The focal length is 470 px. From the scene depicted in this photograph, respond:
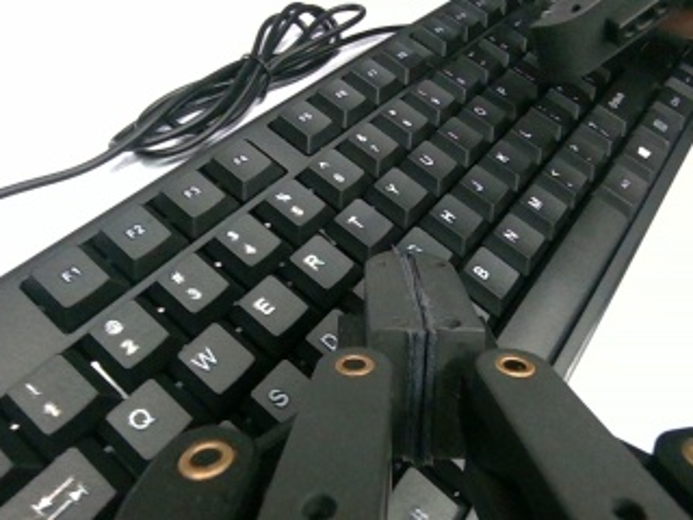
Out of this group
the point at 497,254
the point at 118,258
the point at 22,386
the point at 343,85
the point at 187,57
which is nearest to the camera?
the point at 22,386

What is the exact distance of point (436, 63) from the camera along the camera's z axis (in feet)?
0.642

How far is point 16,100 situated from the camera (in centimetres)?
17.5

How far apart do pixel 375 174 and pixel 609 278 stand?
84mm

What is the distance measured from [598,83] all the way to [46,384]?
230 mm

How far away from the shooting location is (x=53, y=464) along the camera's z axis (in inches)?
3.82

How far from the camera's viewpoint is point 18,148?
0.537ft

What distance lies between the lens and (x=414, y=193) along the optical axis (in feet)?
0.494

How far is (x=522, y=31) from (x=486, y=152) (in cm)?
8.3

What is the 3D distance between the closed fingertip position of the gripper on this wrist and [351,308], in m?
0.022

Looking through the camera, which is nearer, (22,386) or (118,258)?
(22,386)

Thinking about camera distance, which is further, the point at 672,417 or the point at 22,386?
the point at 672,417

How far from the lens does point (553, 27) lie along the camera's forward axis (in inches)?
5.19

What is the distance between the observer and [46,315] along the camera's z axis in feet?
0.385

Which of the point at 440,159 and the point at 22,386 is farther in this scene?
the point at 440,159

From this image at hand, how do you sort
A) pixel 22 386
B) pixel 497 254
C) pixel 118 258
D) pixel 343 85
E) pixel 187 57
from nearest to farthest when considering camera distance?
pixel 22 386, pixel 118 258, pixel 497 254, pixel 343 85, pixel 187 57

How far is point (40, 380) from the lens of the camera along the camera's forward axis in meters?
0.105

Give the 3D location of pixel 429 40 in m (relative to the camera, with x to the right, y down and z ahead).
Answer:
(0.036, -0.094, 0.200)

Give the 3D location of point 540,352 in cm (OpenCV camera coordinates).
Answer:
(5.5, 2.6, 13.0)

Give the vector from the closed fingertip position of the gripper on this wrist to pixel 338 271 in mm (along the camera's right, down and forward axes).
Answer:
(-16, -4, 18)

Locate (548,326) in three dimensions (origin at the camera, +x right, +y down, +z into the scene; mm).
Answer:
(59, 19, 135)

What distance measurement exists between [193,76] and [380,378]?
0.181 m

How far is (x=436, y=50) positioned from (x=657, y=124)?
0.100m

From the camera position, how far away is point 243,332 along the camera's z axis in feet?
0.403

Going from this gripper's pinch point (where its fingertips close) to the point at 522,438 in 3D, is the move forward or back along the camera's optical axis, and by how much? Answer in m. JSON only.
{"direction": "back", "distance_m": 0.068}

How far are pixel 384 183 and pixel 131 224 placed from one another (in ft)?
0.246

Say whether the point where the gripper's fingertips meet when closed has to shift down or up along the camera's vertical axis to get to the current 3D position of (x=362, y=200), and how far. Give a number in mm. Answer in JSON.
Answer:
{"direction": "up", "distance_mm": 26}
